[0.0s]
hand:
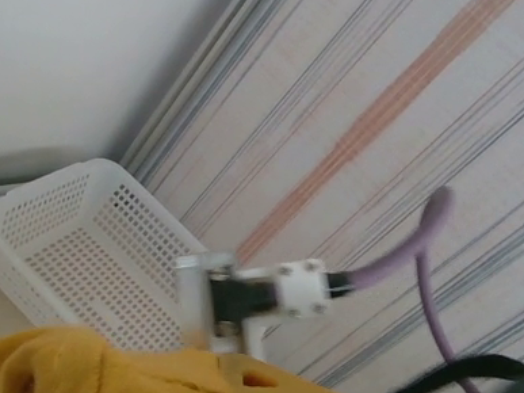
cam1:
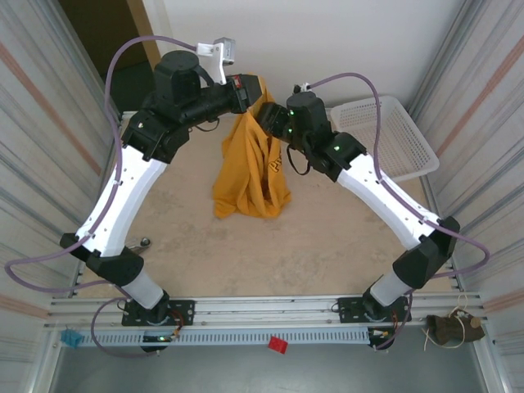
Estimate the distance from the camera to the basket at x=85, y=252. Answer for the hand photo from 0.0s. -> About 29.9 in.
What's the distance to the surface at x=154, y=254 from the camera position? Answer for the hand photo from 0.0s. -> About 31.2 in.
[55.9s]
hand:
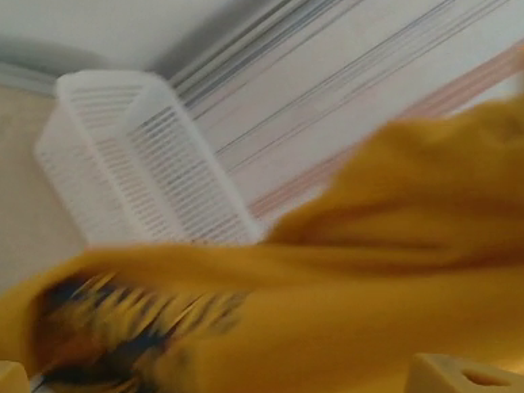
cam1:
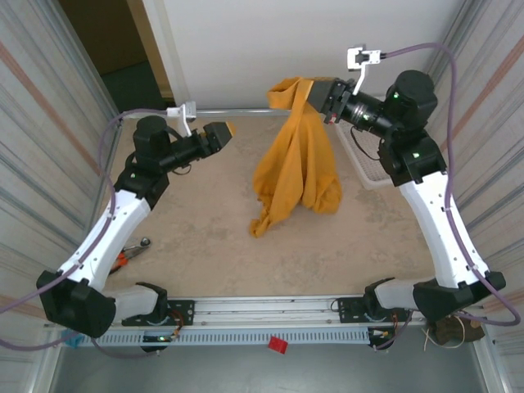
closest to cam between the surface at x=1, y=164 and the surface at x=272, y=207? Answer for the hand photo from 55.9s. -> The surface at x=1, y=164.
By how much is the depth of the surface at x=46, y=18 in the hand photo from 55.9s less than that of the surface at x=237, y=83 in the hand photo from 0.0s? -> 4.5 in.
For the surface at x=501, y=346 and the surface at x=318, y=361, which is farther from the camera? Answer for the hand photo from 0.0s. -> The surface at x=318, y=361.
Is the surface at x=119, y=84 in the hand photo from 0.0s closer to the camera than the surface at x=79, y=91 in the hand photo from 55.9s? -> Nope.
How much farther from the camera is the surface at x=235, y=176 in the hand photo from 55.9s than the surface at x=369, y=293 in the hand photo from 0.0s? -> 5.2 in.
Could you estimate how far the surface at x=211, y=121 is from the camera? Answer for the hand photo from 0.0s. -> About 33.2 in.
